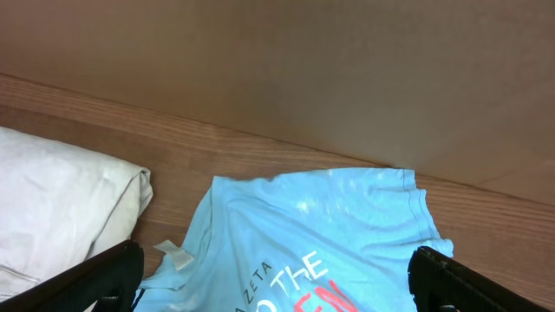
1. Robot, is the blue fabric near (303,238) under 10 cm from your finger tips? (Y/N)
N
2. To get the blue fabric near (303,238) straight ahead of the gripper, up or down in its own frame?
down
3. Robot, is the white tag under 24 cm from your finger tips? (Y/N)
N
